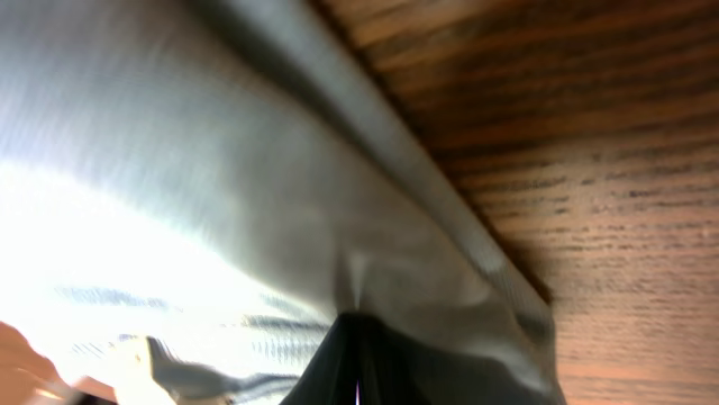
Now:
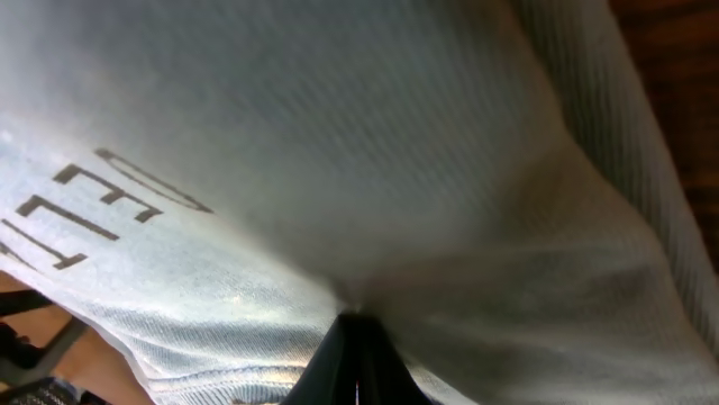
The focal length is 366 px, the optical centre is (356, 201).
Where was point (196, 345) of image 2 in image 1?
[73, 308]
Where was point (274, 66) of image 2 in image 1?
out of view
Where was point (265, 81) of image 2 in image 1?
out of view
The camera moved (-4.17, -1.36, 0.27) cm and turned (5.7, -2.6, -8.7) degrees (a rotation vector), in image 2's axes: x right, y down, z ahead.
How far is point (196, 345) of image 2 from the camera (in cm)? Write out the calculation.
Same point in image 1: (73, 308)
Lens distortion: small
Without the rotation = (73, 308) rotated by (-5.7, 2.6, 8.7) degrees = (76, 301)
Shift in x = 76 - 196 = -120 px
Pixels from centre = 76 - 356 = -280 px
Depth = (focal length × move right - pixels from centre × move ahead) / shift = (366 × (-4.17) - (-280) × 0.27) / (-120) = (-1526.22 - (-75.6)) / (-120) = -1450.62 / (-120) = 12.1 cm
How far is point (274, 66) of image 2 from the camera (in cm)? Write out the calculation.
Same point in image 1: out of view, so can't triangulate
Depth ≈ 5.3 cm
